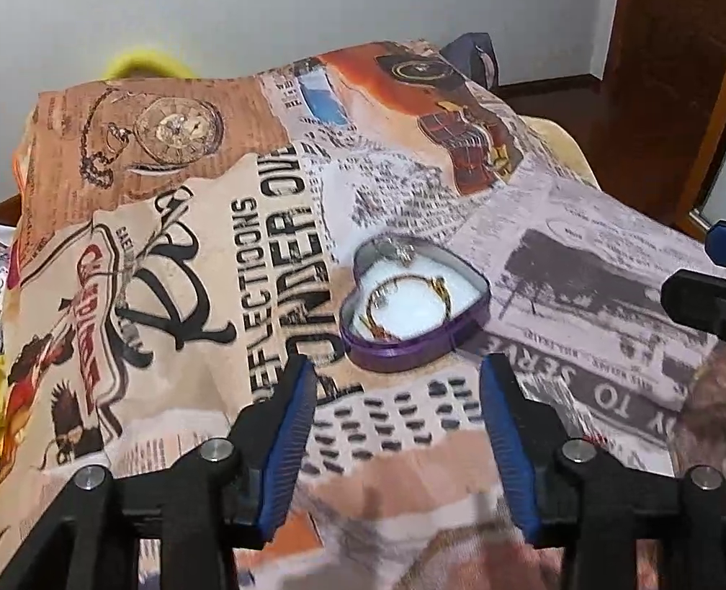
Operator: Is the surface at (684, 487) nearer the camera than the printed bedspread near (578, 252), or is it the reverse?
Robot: The surface at (684, 487)
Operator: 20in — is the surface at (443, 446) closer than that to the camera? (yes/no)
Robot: Yes
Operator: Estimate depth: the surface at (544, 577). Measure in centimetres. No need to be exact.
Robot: 17cm
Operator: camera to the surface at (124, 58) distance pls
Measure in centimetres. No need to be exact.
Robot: 108cm
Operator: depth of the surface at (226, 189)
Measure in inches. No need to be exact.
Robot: 15in
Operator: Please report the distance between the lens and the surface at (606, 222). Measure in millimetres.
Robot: 357mm
